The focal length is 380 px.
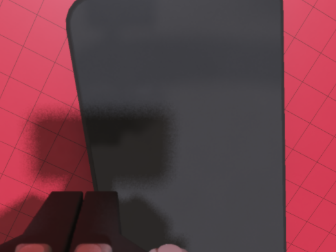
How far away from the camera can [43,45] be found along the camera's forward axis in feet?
0.45

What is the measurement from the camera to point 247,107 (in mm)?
145

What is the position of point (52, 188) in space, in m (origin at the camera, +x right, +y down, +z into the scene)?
(-0.047, 0.026, 0.154)

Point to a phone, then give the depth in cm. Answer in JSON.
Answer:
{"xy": [188, 116], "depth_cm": 14.3}

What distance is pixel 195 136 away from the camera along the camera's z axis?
14.6cm

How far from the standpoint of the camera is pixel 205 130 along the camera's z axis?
14.6cm

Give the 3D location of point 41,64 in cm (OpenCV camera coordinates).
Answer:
(-4.7, -2.3, 13.9)

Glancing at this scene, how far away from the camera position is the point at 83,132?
149mm

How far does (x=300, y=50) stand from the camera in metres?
0.15

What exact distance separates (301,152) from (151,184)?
0.07m

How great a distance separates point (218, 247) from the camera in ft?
0.53

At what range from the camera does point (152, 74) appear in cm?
13.7
